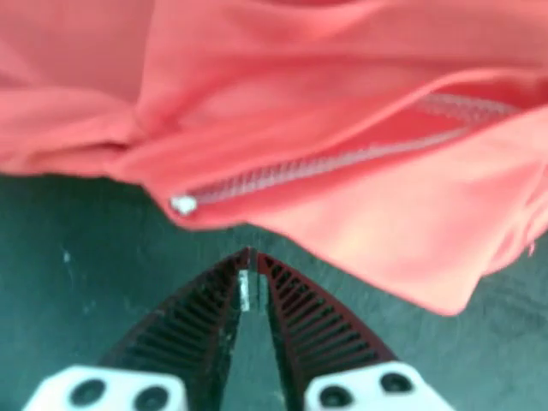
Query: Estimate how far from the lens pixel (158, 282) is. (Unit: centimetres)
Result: approx. 19.2 cm
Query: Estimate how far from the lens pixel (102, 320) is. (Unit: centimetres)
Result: approx. 21.0 cm
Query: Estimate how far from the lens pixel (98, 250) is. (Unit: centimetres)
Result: approx. 18.4 cm
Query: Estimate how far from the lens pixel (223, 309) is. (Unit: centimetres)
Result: approx. 10.3 cm
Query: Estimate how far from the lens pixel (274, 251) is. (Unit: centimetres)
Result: approx. 17.1 cm
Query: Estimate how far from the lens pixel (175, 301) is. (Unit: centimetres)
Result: approx. 10.2 cm
